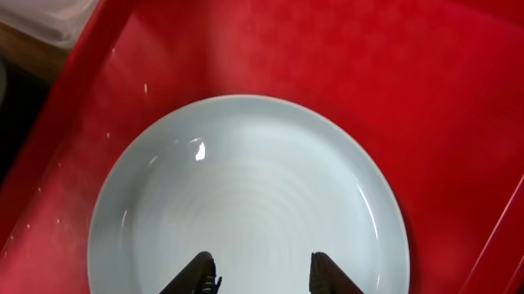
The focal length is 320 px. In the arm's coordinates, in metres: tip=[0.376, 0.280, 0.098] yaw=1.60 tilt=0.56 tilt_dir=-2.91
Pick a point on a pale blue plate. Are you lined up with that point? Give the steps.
Pale blue plate: pixel (244, 210)
Going straight down, the gripper lands at: (283, 226)
Gap right in the picture ≈ -0.025 m
Gap up in the picture ≈ 0.009 m
Picture right, in the arm's axes = (cos(yaw), sin(yaw)) = (cos(1.60), sin(1.60)) = (-0.029, 1.000)
Picture up, in the arm's axes = (-sin(yaw), cos(yaw)) = (-1.000, -0.029)
Move = gap right · picture right + gap up · picture up = -0.025 · (-0.029, 1.000) + 0.009 · (-1.000, -0.029) = (-0.008, -0.025) m
Goal = tip + move = (0.376, 0.280) + (-0.008, -0.025) = (0.368, 0.255) m
Length of the move = √((-0.008)² + (-0.025)²) = 0.026 m
Lined up (within 0.02 m)? 0.026 ≥ 0.02, so no
